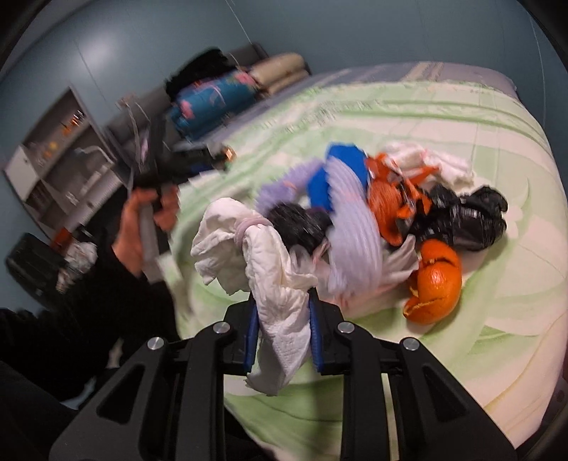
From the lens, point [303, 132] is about 55 centimetres away.
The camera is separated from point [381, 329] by 15 centimetres.
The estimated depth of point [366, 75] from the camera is 100 centimetres.
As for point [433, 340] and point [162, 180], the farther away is point [162, 180].
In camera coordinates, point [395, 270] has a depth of 14 centimetres.
